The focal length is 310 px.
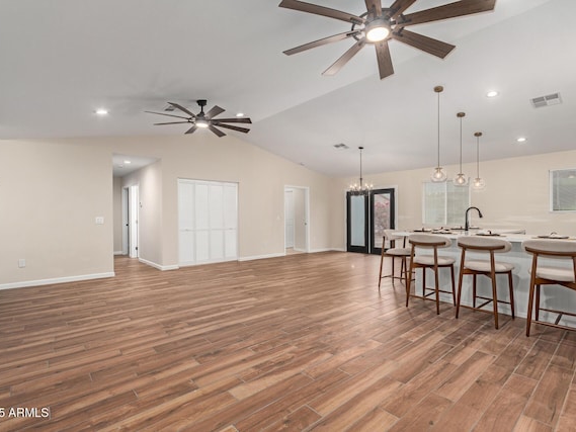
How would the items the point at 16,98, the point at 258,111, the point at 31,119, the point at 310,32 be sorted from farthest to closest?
the point at 258,111
the point at 31,119
the point at 16,98
the point at 310,32

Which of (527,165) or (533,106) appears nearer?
(533,106)

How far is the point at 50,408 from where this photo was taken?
80.5 inches

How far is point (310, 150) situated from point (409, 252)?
13.8ft

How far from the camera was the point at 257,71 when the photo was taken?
370 centimetres

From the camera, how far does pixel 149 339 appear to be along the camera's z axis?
123 inches

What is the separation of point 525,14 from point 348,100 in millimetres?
2581

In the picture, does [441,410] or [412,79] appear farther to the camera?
[412,79]

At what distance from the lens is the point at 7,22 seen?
2157 mm

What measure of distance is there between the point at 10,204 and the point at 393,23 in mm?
6466

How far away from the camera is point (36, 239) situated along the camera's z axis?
571cm

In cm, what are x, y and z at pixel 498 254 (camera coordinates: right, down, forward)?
(259, 47, 371)

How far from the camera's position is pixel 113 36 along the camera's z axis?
251cm

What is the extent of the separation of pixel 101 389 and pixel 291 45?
3.35 metres

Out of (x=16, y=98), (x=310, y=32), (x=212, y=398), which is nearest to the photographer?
(x=212, y=398)

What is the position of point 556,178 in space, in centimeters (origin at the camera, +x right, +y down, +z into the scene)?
(557, -78, 622)

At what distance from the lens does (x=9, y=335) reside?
3340 millimetres

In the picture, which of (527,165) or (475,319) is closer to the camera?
(475,319)

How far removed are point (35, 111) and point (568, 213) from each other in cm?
912

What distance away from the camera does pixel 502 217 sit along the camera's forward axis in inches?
272

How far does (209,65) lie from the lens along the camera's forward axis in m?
3.33

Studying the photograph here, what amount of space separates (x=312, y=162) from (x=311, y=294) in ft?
17.3

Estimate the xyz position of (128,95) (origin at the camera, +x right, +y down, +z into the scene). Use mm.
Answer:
(-1967, -1489, 3929)
